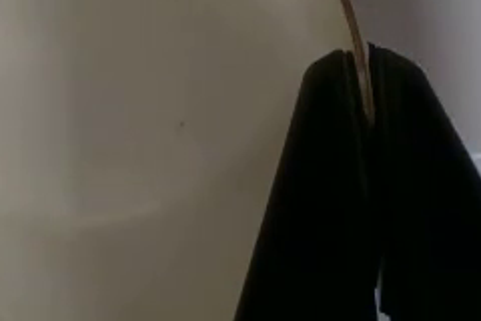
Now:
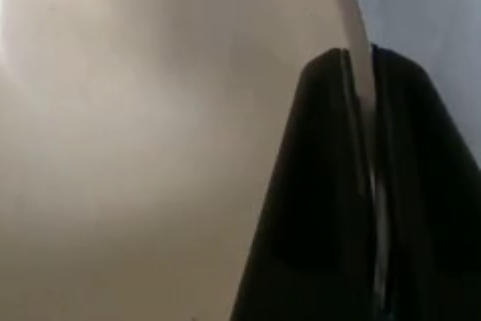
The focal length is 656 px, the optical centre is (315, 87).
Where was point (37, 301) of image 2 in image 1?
out of view
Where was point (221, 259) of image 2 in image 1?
out of view
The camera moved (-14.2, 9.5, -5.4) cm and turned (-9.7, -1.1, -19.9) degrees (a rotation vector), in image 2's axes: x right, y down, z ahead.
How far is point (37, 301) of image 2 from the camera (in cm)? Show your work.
Match in image 1: out of view, so can't triangulate
Estimated depth ≈ 15.9 cm
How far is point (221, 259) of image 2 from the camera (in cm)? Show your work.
Match in image 1: out of view, so can't triangulate
Estimated depth ≈ 15.6 cm
